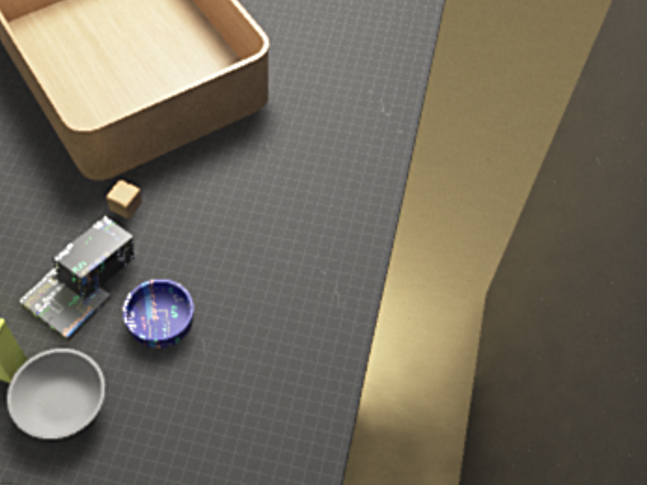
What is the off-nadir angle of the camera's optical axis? About 34°.
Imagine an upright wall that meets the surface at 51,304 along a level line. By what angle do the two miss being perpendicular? About 0°.
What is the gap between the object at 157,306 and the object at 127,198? About 9.7 cm.
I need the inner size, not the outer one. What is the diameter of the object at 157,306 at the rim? About 6.6 cm.
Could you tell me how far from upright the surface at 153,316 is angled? About 90°.
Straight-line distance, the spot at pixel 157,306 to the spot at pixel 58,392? About 13.2 cm.
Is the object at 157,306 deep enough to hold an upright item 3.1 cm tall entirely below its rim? No.
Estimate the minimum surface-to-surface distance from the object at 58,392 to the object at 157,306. About 4.9 cm.
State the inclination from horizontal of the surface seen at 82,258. About 9°.
